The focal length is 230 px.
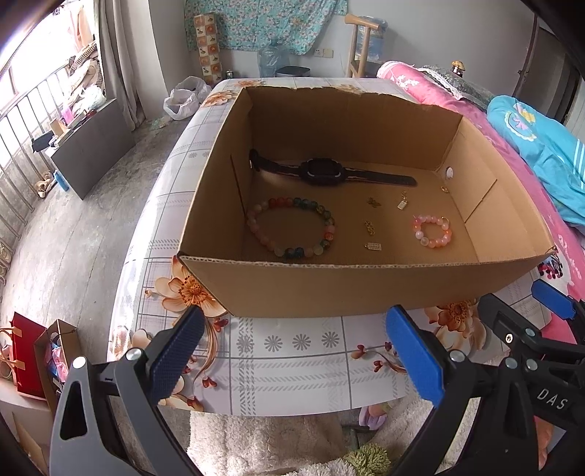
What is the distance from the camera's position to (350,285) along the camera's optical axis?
117 millimetres

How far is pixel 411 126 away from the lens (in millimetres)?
247

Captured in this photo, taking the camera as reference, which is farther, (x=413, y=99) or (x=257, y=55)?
(x=257, y=55)

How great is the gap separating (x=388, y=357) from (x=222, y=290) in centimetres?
15.6

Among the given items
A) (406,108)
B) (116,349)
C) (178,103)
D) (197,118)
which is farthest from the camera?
(178,103)

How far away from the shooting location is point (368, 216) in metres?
0.258

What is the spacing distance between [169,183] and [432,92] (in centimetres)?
73.3

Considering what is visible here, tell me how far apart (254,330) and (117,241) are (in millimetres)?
981

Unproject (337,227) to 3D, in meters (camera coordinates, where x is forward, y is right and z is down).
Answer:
(0.249, 0.050, -0.022)

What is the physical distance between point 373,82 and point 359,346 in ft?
2.372

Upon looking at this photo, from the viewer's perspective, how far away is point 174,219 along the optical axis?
0.812 feet

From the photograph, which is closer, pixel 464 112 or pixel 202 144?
pixel 202 144

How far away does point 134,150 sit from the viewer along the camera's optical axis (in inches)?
45.30

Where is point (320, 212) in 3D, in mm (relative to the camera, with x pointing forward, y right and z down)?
(257, 32, -39)

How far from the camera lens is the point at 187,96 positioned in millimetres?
1221

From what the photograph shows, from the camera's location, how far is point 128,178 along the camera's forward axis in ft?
3.292

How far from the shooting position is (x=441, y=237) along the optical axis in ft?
0.804

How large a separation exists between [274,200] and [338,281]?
172 millimetres

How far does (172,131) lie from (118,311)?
4.831ft

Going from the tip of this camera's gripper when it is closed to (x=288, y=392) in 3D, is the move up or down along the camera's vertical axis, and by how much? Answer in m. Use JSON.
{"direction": "down", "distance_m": 0.087}

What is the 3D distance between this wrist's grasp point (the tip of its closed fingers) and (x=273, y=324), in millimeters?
73

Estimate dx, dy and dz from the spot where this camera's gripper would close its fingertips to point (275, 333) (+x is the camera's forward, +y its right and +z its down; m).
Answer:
(0.057, -0.015, 0.041)

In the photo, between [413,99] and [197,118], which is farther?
[413,99]

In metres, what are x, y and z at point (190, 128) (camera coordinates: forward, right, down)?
(0.367, -0.202, -0.234)

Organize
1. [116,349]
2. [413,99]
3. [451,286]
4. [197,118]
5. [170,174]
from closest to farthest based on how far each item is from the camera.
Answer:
[451,286] → [116,349] → [170,174] → [197,118] → [413,99]

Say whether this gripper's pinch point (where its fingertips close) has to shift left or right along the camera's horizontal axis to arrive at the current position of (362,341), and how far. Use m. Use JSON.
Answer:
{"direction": "right", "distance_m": 0.063}

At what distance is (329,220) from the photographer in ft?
0.821
